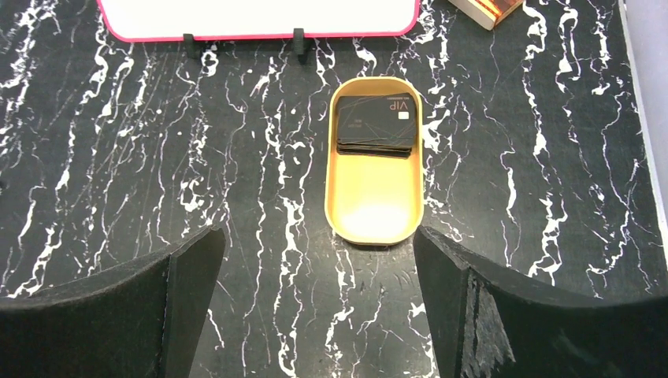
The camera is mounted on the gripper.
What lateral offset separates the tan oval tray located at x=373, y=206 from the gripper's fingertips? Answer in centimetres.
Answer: Looks like 5 cm right.
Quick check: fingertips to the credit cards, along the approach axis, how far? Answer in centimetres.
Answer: About 22 cm along the axis.
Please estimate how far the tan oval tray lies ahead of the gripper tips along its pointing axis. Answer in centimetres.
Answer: About 16 cm.
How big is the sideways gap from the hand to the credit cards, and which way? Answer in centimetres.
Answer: Approximately 6 cm right.
